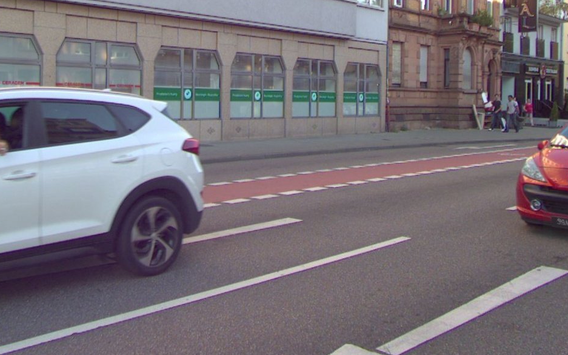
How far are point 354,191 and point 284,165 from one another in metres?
4.38

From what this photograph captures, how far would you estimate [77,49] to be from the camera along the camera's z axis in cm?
1606

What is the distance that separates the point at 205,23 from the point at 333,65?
7812 millimetres

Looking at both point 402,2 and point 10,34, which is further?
point 402,2

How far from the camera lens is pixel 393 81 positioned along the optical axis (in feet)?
95.4

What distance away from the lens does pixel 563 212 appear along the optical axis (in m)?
7.44

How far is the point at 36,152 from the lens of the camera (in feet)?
14.9

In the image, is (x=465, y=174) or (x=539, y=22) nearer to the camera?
(x=465, y=174)

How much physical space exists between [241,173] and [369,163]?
414cm

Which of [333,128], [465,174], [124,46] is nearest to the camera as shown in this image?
[465,174]

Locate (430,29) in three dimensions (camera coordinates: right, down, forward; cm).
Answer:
(728, -719, 3116)

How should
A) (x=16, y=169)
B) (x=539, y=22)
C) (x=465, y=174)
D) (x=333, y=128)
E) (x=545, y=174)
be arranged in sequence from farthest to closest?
(x=539, y=22) > (x=333, y=128) > (x=465, y=174) > (x=545, y=174) > (x=16, y=169)

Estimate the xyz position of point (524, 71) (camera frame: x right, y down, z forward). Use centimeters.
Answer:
(1505, -660, 4063)

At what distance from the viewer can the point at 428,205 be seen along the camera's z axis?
31.5 ft

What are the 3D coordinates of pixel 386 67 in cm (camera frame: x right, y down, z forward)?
(463, -488, 2828)

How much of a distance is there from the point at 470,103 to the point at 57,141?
29873 mm

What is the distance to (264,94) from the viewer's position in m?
22.3

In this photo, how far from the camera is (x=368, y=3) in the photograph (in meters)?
26.5

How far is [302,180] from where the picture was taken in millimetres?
12038

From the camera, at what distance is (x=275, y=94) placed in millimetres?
22727

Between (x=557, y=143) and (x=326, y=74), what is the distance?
1700 centimetres

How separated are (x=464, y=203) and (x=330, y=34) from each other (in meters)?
16.2

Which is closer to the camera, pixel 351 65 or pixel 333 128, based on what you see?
pixel 333 128
